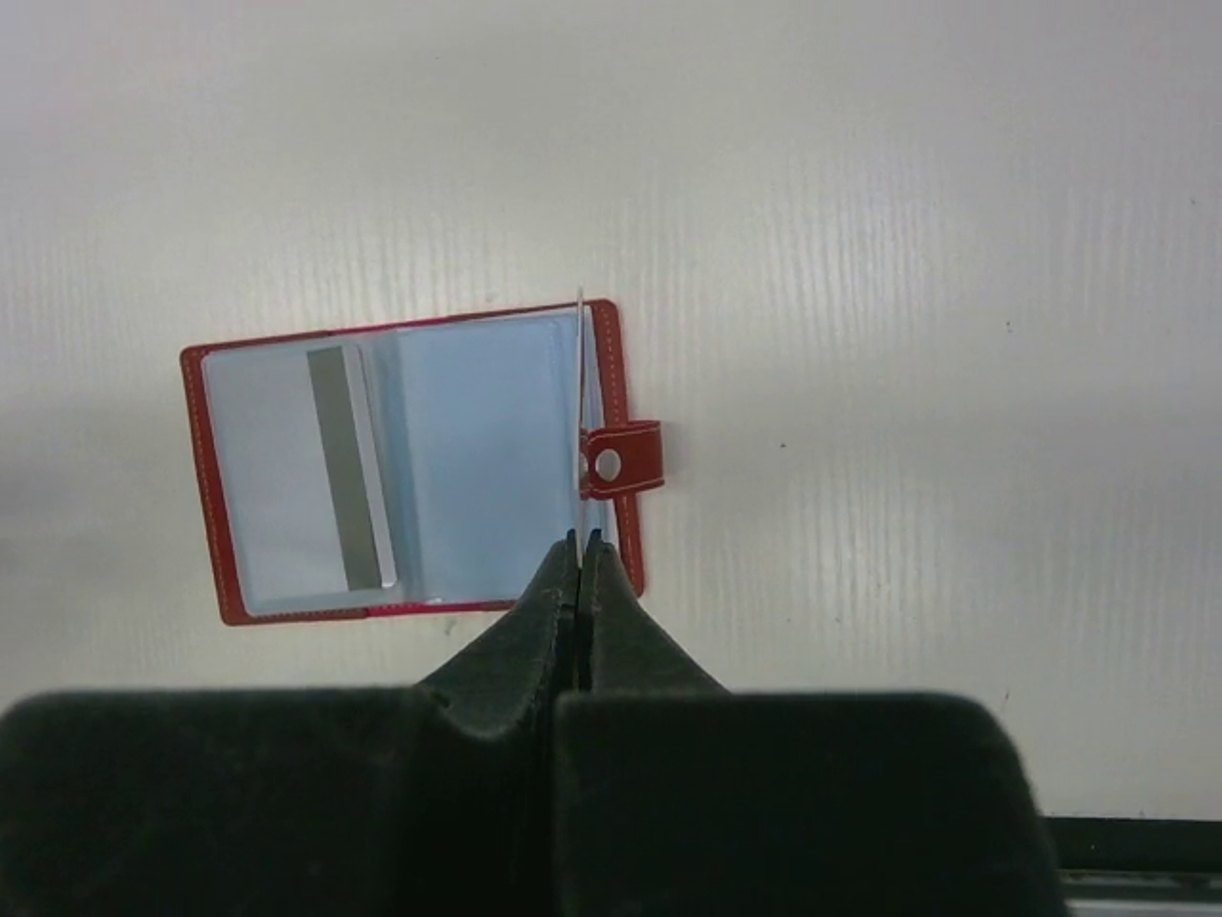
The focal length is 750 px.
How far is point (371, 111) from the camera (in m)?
0.254
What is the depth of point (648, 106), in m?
0.246
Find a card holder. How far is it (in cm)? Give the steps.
Location: (392, 469)
Edges: (412, 323), (445, 610)
Span in pixels = √((445 − 412)² + (610 − 323)²) = 289 px
True span ≈ 10.0 cm
Distance from the camera = focal length × true span / span in pixels = 750 × 10.0 / 289 = 26.0 cm
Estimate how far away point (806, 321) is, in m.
0.249
